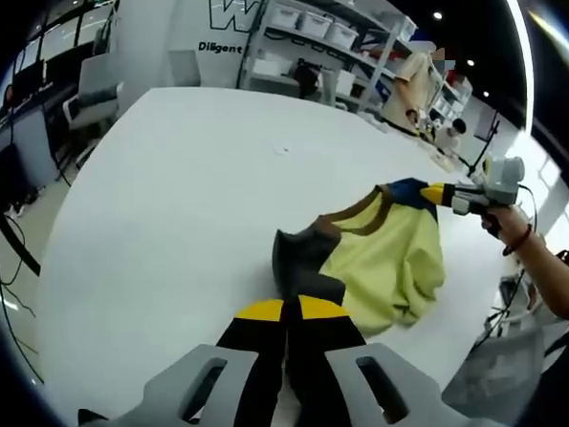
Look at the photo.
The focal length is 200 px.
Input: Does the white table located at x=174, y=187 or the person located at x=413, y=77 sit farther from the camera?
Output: The person
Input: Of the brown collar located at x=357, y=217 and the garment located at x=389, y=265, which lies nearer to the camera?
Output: The garment
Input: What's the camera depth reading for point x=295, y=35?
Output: 178.8 cm
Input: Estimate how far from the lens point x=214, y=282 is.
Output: 21.4 cm
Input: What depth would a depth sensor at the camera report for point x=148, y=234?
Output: 22.5 cm
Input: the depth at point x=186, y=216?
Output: 26.5 cm
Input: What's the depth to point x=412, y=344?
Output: 20.1 cm
